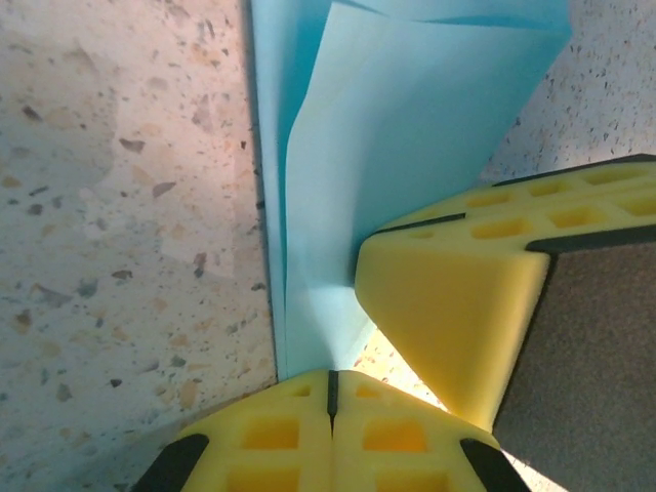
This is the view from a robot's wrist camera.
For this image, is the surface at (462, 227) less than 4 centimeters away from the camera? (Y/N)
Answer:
N
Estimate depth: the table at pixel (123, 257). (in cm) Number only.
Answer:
6.1
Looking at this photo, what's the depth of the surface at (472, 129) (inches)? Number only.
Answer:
4.0
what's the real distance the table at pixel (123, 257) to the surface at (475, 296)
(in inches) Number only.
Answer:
2.2
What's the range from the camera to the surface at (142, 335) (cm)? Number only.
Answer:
6.5
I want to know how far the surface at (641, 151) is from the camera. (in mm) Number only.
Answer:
188
